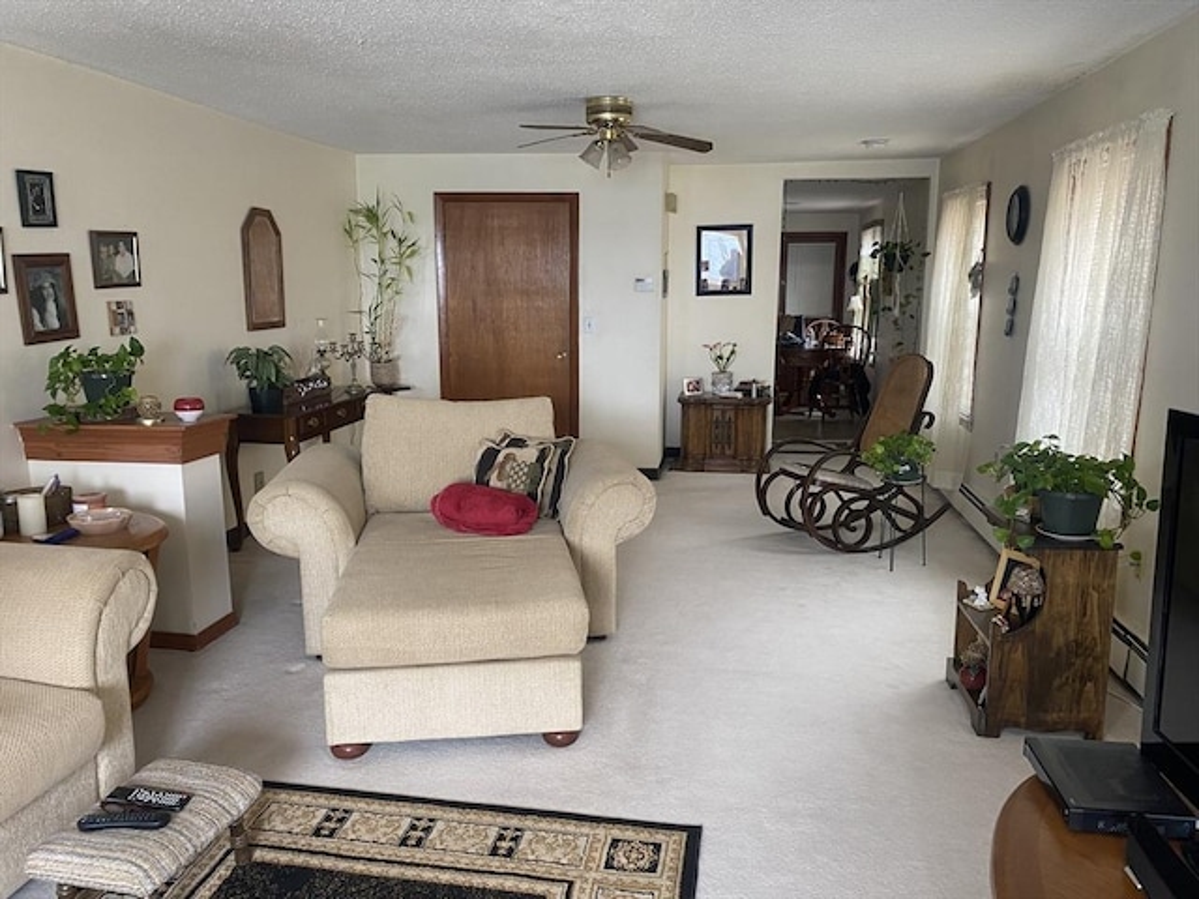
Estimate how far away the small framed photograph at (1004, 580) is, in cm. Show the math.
Edges: (1003, 548), (1003, 607)
Physical size across the line of sight ≈ 18.7 cm
Size in the image = 607 − 548 = 59 px
Focal length ≈ 910 px
Depth = focal length × physical size / size in the image = 910 × 18.7 / 59 = 288.4 cm
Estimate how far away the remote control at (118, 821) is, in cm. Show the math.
Edges: (77, 821), (171, 818)
Physical size across the line of sight ≈ 20.0 cm
Size in the image = √((171 − 77)² + (821 − 818)²) = 94 px
Depth = focal length × physical size / size in the image = 910 × 20.0 / 94 = 193.6 cm
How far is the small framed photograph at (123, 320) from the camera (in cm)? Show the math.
Edges: (121, 299), (121, 336)
Physical size across the line of sight ≈ 15.3 cm
Size in the image = 336 − 299 = 37 px
Depth = focal length × physical size / size in the image = 910 × 15.3 / 37 = 376.3 cm
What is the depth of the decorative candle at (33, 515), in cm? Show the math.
Edges: (30, 492), (34, 538)
Physical size across the line of sight ≈ 15.0 cm
Size in the image = √((34 − 30)² + (538 − 492)²) = 46 px
Depth = focal length × physical size / size in the image = 910 × 15.0 / 46 = 296.7 cm
